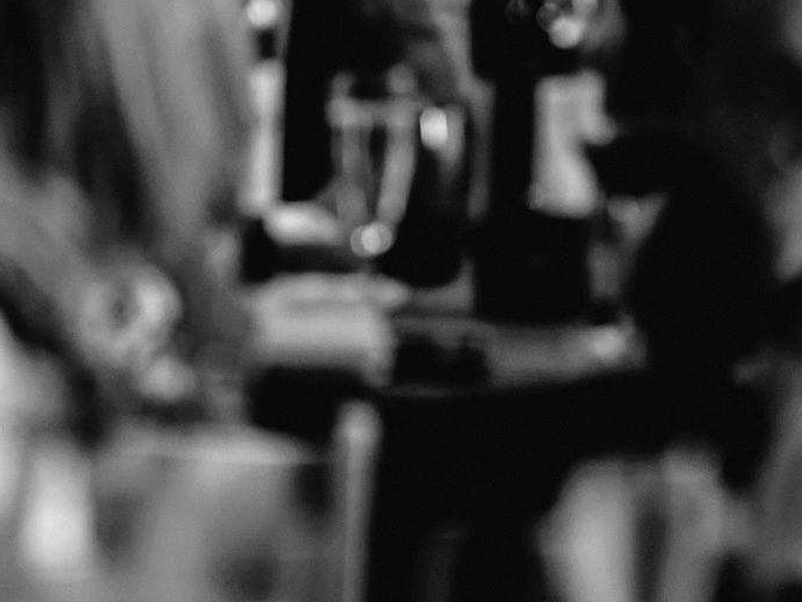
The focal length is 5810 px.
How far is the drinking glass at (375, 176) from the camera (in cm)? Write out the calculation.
Endpoints: (394, 68), (370, 261)
Actual size: about 18.1 cm
Size in pixels = sqrt((394 - 370)^2 + (261 - 68)^2) = 194 px
Distance = focal length * actual size / size in pixels = 5810 * 18.1 / 194 = 542.1 cm
